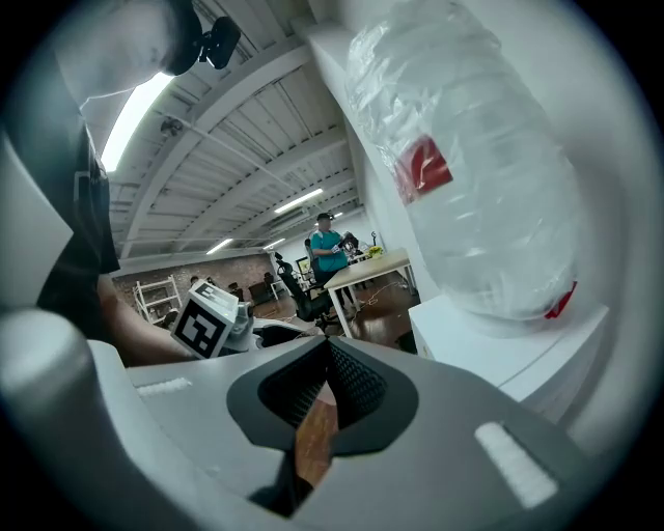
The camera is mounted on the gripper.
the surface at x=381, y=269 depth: 1.40 meters
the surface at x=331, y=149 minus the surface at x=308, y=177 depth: -1.07 meters
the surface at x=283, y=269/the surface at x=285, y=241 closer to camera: the surface at x=283, y=269
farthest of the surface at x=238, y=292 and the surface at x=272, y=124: the surface at x=238, y=292
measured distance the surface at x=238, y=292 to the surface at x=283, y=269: 3.04 meters
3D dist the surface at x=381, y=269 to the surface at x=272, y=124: 2.51 meters
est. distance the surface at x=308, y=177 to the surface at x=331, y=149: 1.20 meters
